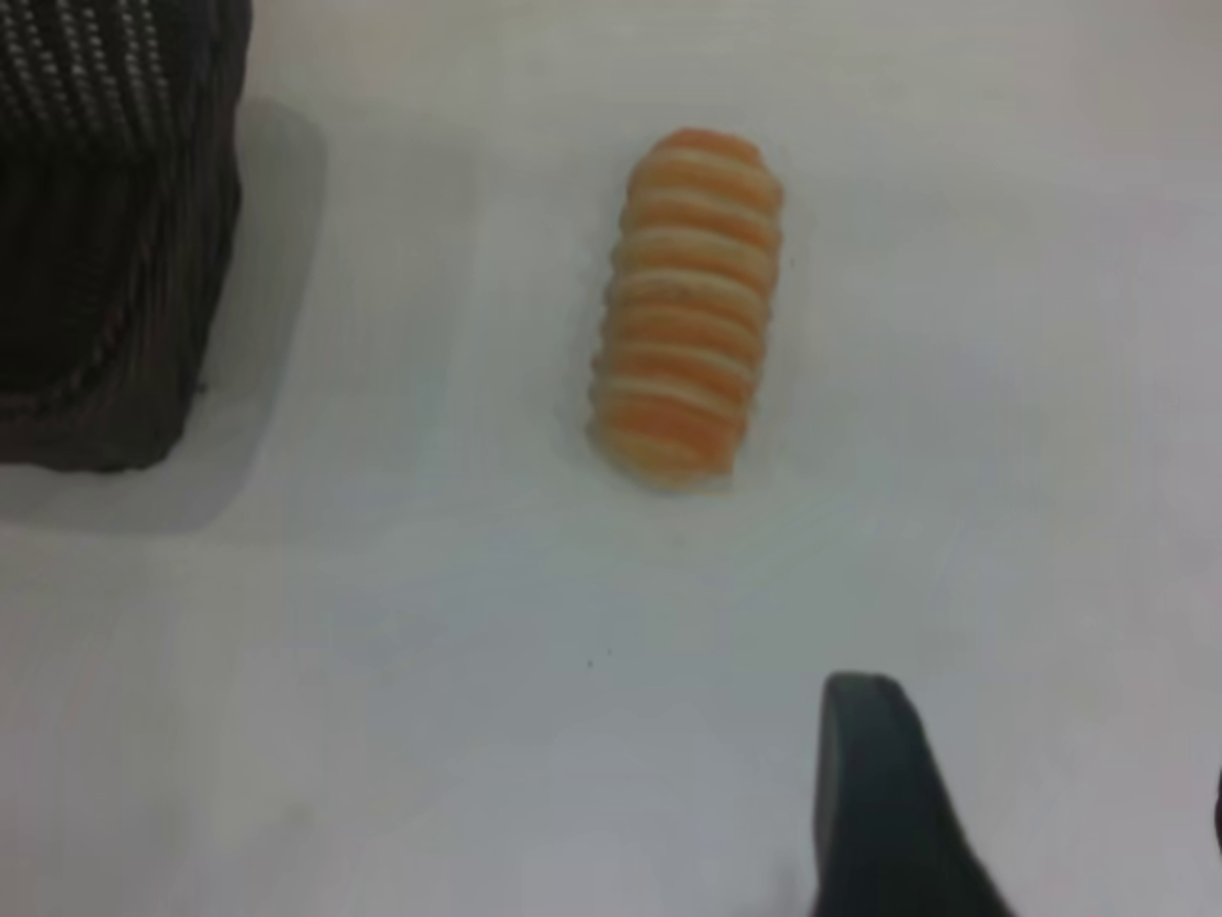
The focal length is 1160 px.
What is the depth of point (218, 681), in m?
0.420
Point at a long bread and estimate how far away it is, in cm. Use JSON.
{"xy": [684, 302], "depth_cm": 42.2}
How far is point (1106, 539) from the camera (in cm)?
42.5
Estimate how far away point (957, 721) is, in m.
0.404
